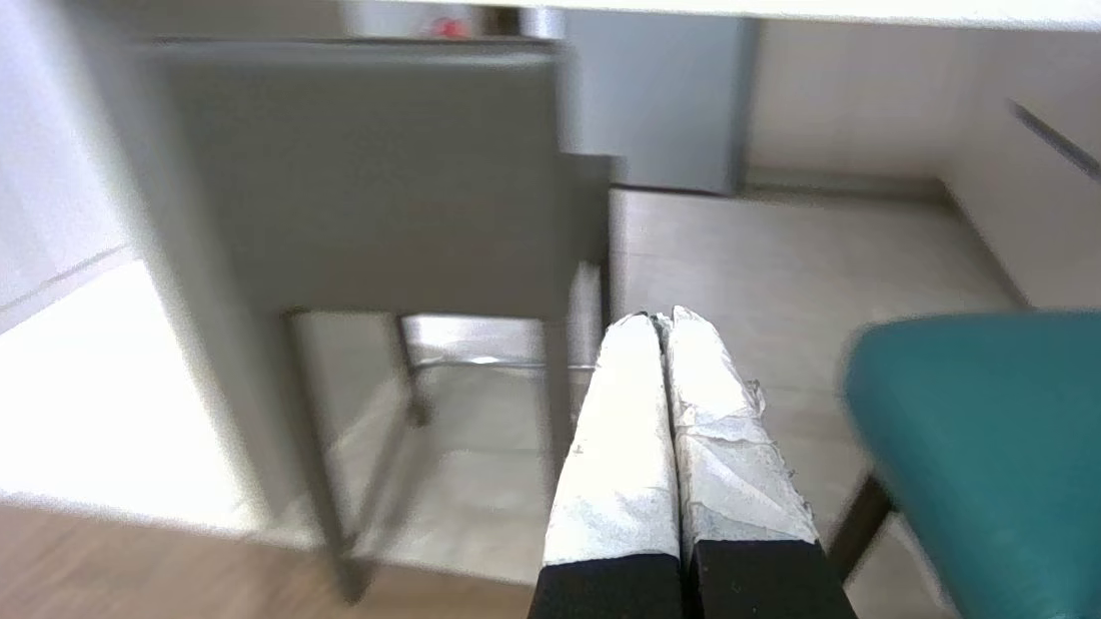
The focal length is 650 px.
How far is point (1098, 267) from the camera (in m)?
1.327
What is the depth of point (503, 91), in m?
0.541
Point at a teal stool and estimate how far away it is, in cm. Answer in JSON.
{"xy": [1046, 422], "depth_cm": 42.0}
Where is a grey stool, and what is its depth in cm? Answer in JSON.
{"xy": [401, 203], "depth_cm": 61.0}
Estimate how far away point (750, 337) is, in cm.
166.1
